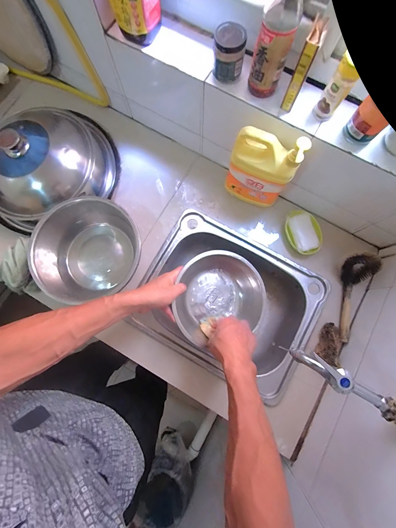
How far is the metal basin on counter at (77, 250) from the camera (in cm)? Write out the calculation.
Endpoints: (28, 248), (141, 248)
Physical size ≈ 28.9 cm
Size in the image = 141 - 28 = 113 px
Focal length ≈ 230 px
Depth = focal length · physical size / size in the image = 230 · 28.9 / 113 = 58.8 cm
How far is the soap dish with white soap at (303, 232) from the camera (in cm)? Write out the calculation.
Endpoints: (303, 210), (303, 255)
Physical size ≈ 12.4 cm
Size in the image = 255 - 210 = 45 px
Depth = focal length · physical size / size in the image = 230 · 12.4 / 45 = 63.4 cm
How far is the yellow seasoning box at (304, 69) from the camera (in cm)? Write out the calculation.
Endpoints: (325, 17), (282, 110)
Physical size ≈ 18.3 cm
Size in the image = √((325 - 282)² + (110 - 17)²) = 102 px
Depth = focal length · physical size / size in the image = 230 · 18.3 / 102 = 41.3 cm
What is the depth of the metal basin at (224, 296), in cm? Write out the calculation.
Endpoints: (205, 251), (205, 346)
Physical size ≈ 23.9 cm
Size in the image = 346 - 251 = 95 px
Depth = focal length · physical size / size in the image = 230 · 23.9 / 95 = 57.9 cm
